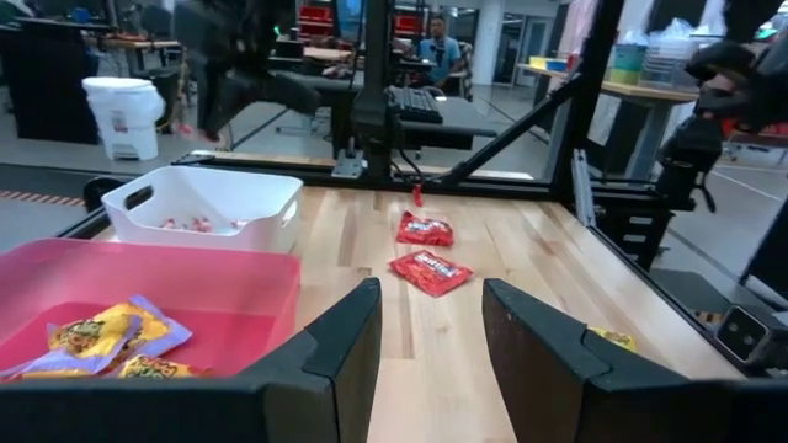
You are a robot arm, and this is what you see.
Prompt: Does `assert z(the yellow plastic candy packet located at (145, 367)) <= z(the red packet located at (425, 270))` pass, with z the distance along the camera's optical axis? Format: JSON
Response: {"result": "yes"}

Prompt: Which direction, right or left as seen in the image, should the red packet located at (425, 270) be nudged to get it farther from the yellow plastic candy packet located at (145, 367)? Format: JSON
Response: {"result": "right"}

Prompt: If this scene were split into depth-ordered layers for compositing, would the layer for the red packet located at (425, 270) sit below the layer for the yellow plastic candy packet located at (145, 367)? Format: JSON
Response: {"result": "yes"}

Prompt: If the yellow plastic candy packet located at (145, 367) were nudged slightly to the left from the camera's view, would the yellow plastic candy packet located at (145, 367) and the red packet located at (425, 270) end up closer together or further apart? Format: JSON
Response: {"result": "further apart"}

Prompt: If arms enter from the left and right edges of the photo and the nearer arm always does the grasp, should the right arm take the pink basket located at (225, 291)? Format: JSON
Response: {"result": "no"}

Prompt: Turning the photo upside down by flipping it top to bottom, on which side would the pink basket located at (225, 291) appear, left or right? Format: JSON
Response: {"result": "left"}

